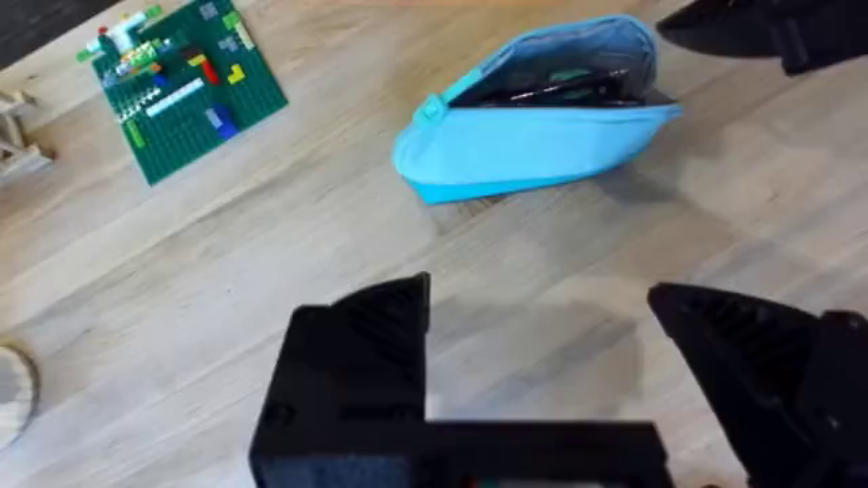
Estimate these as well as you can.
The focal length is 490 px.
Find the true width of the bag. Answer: about 0.123 meters
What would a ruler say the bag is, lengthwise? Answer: about 0.227 meters
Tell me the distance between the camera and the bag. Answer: about 0.362 meters
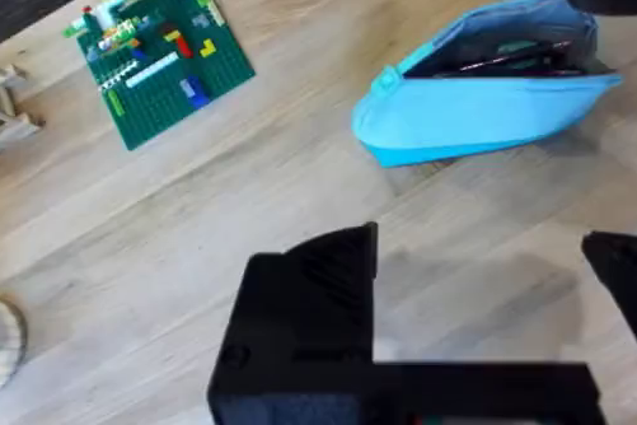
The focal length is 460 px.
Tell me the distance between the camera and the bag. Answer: about 0.380 meters
